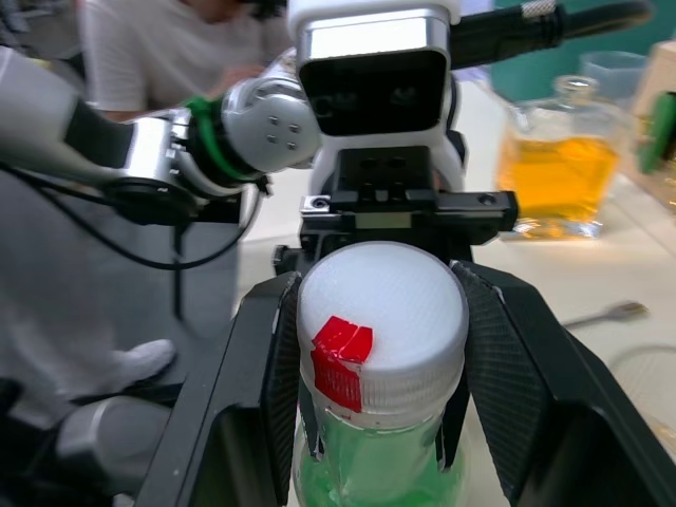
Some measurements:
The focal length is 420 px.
Question: How wide is the white cap, for grasping purposes (inches)?
Answer: About 1.3 inches.

Question: From this vantage point, how far off is the white cap (inches)?
Answer: About 3.5 inches.

